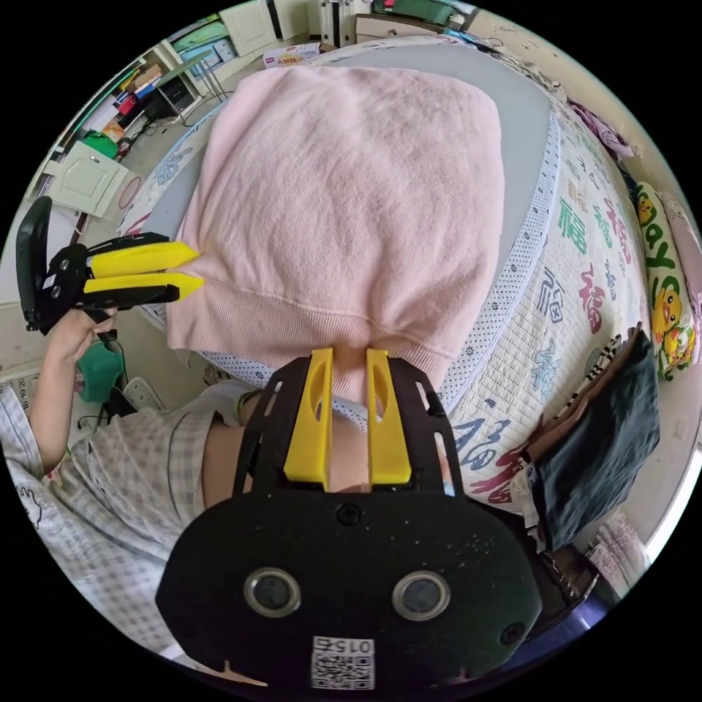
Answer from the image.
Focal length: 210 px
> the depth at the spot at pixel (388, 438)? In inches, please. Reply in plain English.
The distance from the camera to the spot at pixel (388, 438) is 2.8 in.
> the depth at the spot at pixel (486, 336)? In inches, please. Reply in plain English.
The distance from the camera to the spot at pixel (486, 336) is 8.3 in.
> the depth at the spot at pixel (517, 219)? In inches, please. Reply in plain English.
The distance from the camera to the spot at pixel (517, 219) is 7.4 in.
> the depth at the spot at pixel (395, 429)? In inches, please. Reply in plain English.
The distance from the camera to the spot at pixel (395, 429) is 2.9 in.
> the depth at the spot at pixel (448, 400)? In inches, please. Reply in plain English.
The distance from the camera to the spot at pixel (448, 400) is 8.6 in.
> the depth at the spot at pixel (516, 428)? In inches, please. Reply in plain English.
The distance from the camera to the spot at pixel (516, 428) is 10.0 in.
